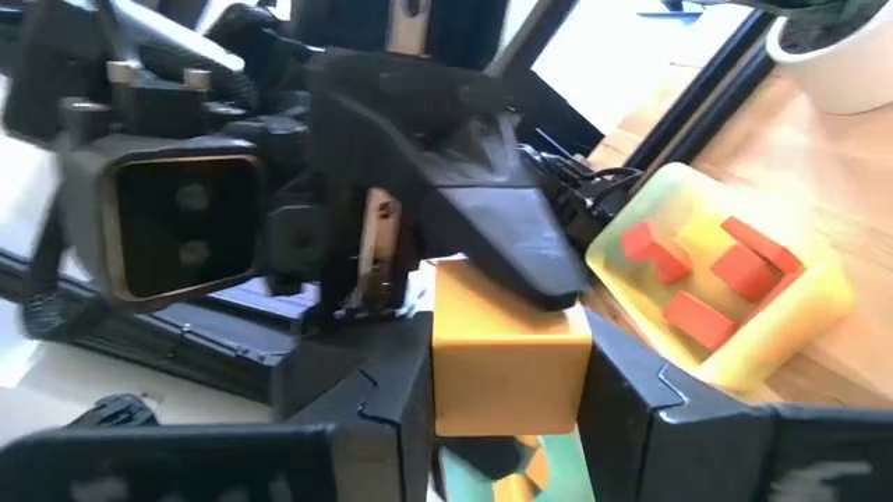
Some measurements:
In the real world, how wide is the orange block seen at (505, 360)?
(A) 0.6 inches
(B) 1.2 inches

(B) 1.2 inches

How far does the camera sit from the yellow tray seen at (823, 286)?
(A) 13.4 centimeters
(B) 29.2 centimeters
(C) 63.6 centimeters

(B) 29.2 centimeters

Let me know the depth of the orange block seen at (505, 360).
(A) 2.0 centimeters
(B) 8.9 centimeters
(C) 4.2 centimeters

(B) 8.9 centimeters

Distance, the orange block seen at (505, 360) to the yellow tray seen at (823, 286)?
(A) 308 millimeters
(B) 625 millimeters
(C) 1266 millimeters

(A) 308 millimeters

